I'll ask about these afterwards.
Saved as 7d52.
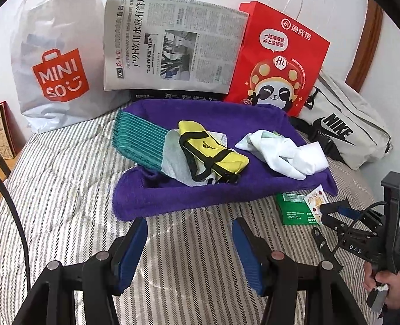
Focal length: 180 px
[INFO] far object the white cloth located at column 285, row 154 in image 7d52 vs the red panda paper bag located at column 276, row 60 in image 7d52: the red panda paper bag
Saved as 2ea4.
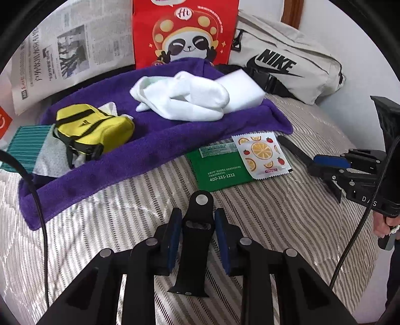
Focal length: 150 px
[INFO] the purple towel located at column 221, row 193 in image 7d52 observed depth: 8.3 inches
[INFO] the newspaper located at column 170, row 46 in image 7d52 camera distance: 11.2 inches
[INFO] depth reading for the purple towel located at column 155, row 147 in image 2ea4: 5.2 inches
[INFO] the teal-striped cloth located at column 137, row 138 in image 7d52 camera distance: 7.7 inches
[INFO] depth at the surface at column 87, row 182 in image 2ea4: 4.5 inches
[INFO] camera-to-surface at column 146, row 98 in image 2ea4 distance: 5.5 inches
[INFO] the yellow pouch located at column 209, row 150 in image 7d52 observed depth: 9.3 inches
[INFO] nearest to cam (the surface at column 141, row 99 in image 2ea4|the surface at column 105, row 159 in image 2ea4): the surface at column 105, row 159 in image 2ea4
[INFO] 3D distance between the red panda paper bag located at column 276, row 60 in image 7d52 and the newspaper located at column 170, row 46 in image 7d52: 9.2 inches
